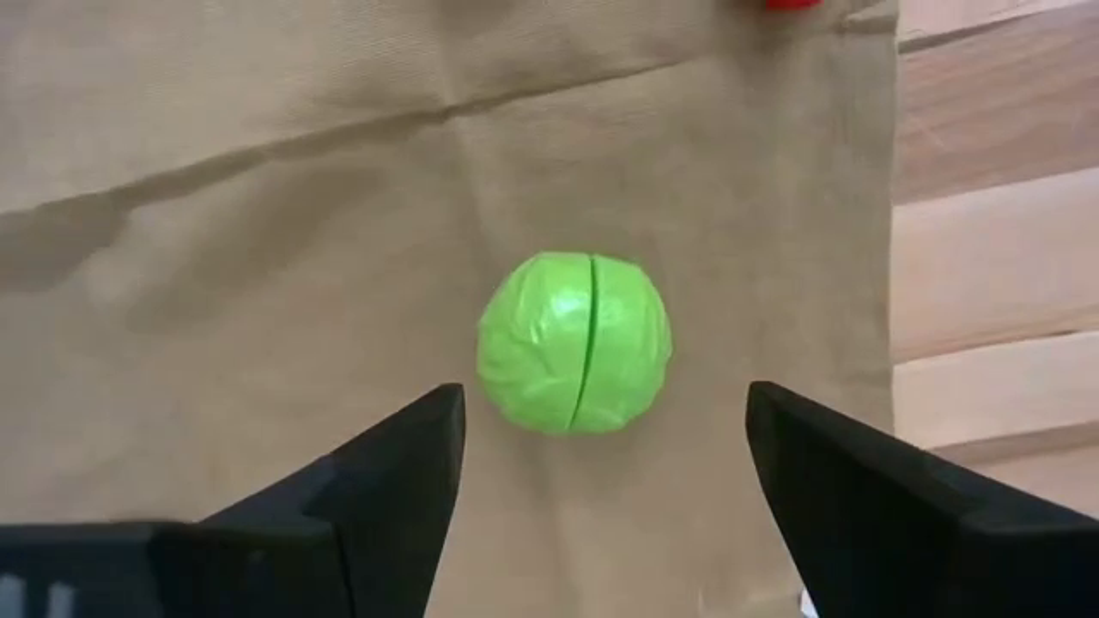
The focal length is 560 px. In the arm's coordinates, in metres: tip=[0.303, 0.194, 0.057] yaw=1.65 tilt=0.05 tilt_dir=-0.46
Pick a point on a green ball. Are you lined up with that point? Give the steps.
Green ball: at (576, 344)
Where the gripper would land: (608, 354)
Gap right in the picture ~ -0.008 m
Gap up in the picture ~ 0.003 m
Picture right, in the arm's axes = (cos(yaw), sin(yaw)) = (cos(1.65), sin(1.65)) = (-0.079, 0.997)
Picture up, in the arm's axes = (-sin(yaw), cos(yaw)) = (-0.997, -0.079)
Move = gap right * picture right + gap up * picture up = -0.008 * (-0.079, 0.997) + 0.003 * (-0.997, -0.079) = (-0.002, -0.008) m
New position = tip + move = (0.303, 0.194) + (-0.002, -0.008) = (0.301, 0.186) m
Length of the move = sqrt((-0.002)**2 + (-0.008)**2) = 0.008 m
Lined up (within 0.02 m)? 0.008 < 0.02, so yes
